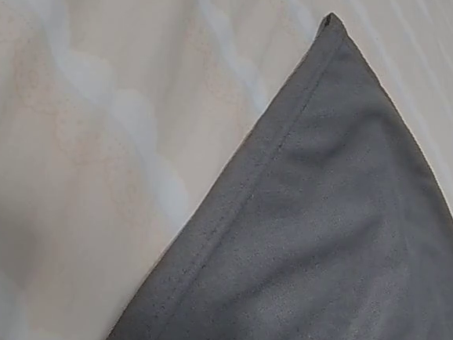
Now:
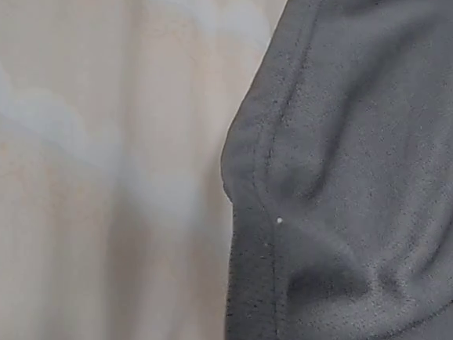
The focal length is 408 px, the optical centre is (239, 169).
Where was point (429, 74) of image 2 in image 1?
out of view
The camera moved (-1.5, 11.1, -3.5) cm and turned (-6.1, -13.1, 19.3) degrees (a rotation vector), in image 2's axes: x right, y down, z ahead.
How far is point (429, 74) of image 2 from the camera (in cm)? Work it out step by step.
Same point in image 1: out of view, so can't triangulate
Depth ~ 20.5 cm
